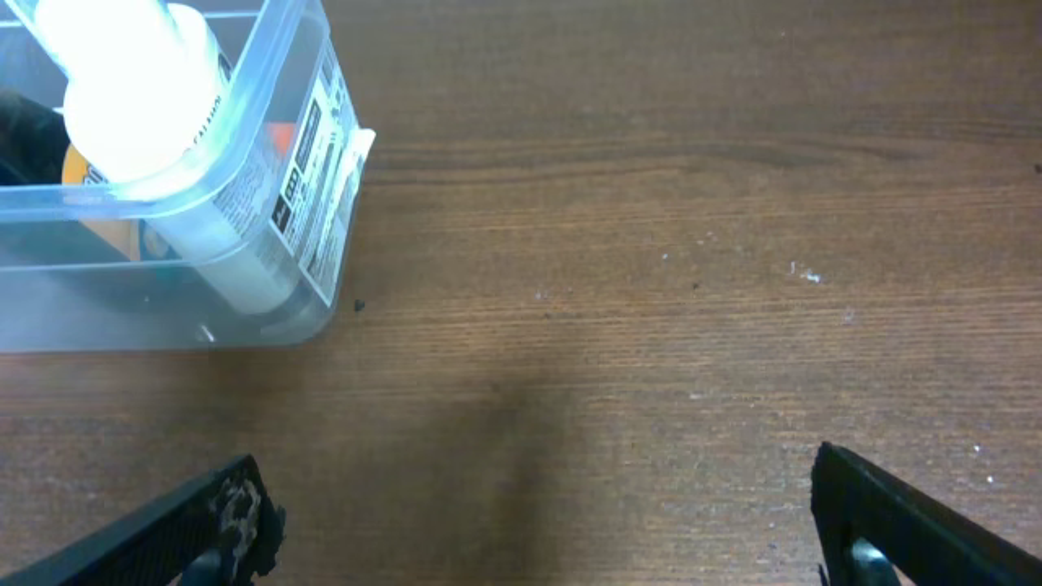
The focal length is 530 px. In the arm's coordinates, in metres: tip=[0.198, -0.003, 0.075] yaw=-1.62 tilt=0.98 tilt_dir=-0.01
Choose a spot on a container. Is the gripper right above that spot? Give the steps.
Container: pixel (106, 290)
Going straight down, the gripper lands at: (530, 539)
Offset right in the picture ≈ -0.140 m
Offset up in the picture ≈ 0.070 m
Picture right, in the arm's axes = (cos(yaw), sin(yaw)) = (cos(-1.62), sin(-1.62)) = (-0.049, -0.999)
Picture up, in the arm's axes = (-sin(yaw), cos(yaw)) = (0.999, -0.049)
Move = offset right × picture right + offset up × picture up = -0.140 × (-0.049, -0.999) + 0.070 × (0.999, -0.049) = (0.077, 0.136) m
Target = tip + move = (0.198, -0.003) + (0.077, 0.136) = (0.275, 0.133) m
Distance to move = √(0.077² + 0.136²) = 0.156 m
Lined up (within 0.02 m)? 0.156 ≥ 0.02, so no
